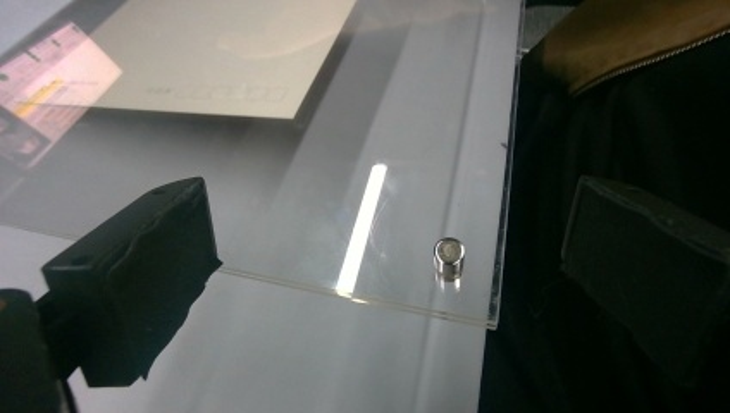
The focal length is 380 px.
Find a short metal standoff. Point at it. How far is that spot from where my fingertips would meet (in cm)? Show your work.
Where the fingertips would meet: pixel (381, 190), depth ≈ 10.8 cm
Short metal standoff: pixel (448, 258), depth ≈ 15.6 cm
Forward = object depth - fingertip depth = 15.6 - 10.8 = 4.8 cm
Right of the fingertips ≈ 3.0 cm
Down from the fingertips ≈ 2.6 cm
Straight-line distance = √(forward² + right² + down²) = √(4.8² + 3.0² + 2.6²) = 6.2 cm
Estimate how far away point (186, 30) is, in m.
0.262
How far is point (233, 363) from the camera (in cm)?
13.7
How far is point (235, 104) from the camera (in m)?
0.211
